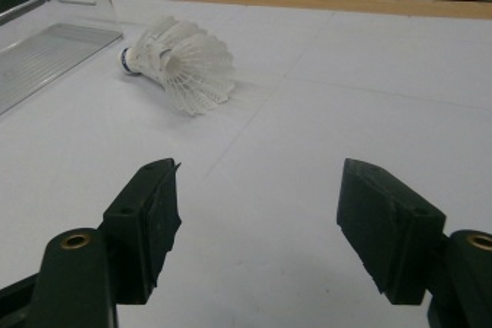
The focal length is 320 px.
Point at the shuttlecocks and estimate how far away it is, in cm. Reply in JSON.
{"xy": [180, 61], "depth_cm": 26.1}
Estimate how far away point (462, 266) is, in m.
0.06
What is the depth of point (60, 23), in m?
0.47
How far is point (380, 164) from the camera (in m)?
0.20
